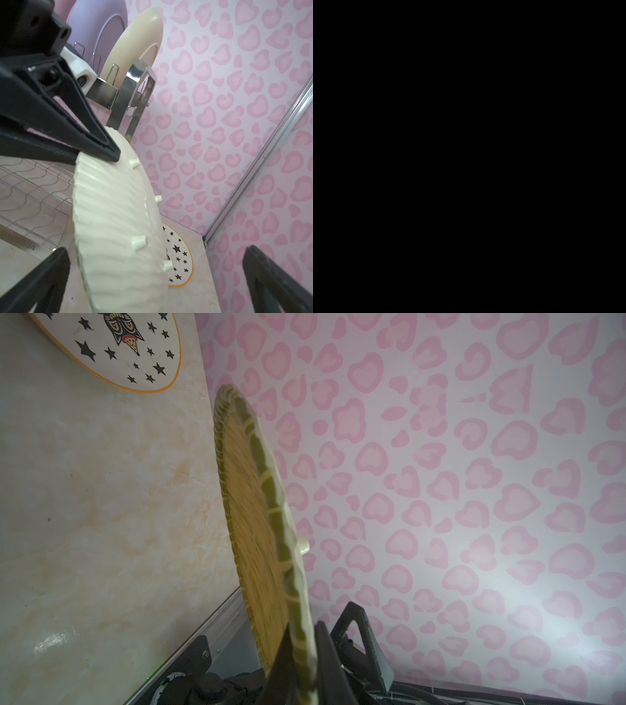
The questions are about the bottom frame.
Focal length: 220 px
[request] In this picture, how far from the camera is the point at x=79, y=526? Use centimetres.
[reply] I'd estimate 27.5cm.
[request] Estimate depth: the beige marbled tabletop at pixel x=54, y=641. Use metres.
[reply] Approximately 0.249m.
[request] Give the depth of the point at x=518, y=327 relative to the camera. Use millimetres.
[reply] Approximately 381mm.
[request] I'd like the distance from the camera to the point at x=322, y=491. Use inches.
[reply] Somewhere near 21.6in.
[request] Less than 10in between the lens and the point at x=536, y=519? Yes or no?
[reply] No.
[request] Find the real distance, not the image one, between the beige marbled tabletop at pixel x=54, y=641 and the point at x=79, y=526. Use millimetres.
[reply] 124mm
